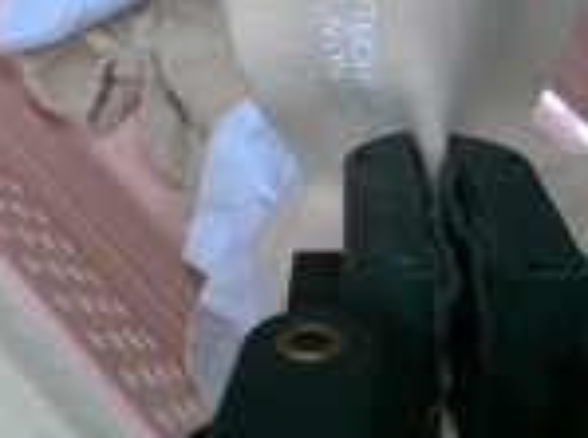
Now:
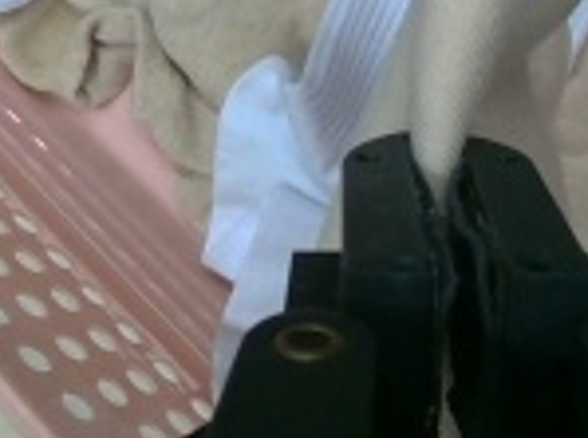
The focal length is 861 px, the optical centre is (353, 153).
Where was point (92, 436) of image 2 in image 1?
[108, 358]
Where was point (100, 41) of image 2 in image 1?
[113, 77]
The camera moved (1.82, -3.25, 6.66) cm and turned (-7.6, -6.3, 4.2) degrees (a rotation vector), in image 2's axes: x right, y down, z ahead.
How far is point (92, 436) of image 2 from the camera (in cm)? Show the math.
In image 1: (108, 358)
Lens distortion: small
Corrected for the turn = (108, 358) rotated by (7.6, 6.3, -4.2) degrees = (223, 250)
Parallax in y = 250 - 436 = -186 px
Pixels from centre = 250 - 153 = 97 px
Depth = (focal length × move down - pixels from centre × move ahead) / parallax = (861 × (-3.25) - 97 × 6.66) / (-186) = (-2798.25 - 646.02) / (-186) = -3444.27 / (-186) = 18.5 cm
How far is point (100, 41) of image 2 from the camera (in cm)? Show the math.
In image 1: (113, 77)
Lens distortion: small
Corrected for the turn = (113, 77) rotated by (7.6, 6.3, -4.2) degrees = (200, -22)
Parallax in x = 200 - 100 = 100 px
Pixels from centre = 200 - 353 = -153 px
Depth = (focal length × move right - pixels from centre × move ahead) / parallax = (861 × 1.82 - (-153) × 6.66) / 100 = (1567.02 - (-1018.98)) / 100 = 2586 / 100 = 25.9 cm
